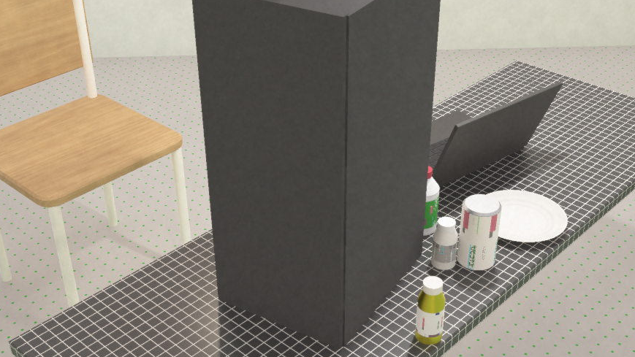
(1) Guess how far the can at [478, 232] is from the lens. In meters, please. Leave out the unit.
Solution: 1.42
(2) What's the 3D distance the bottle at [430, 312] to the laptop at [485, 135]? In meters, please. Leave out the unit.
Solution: 0.49
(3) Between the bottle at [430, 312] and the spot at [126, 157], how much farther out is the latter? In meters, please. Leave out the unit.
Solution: 0.90
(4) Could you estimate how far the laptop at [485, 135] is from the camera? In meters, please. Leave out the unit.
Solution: 1.65
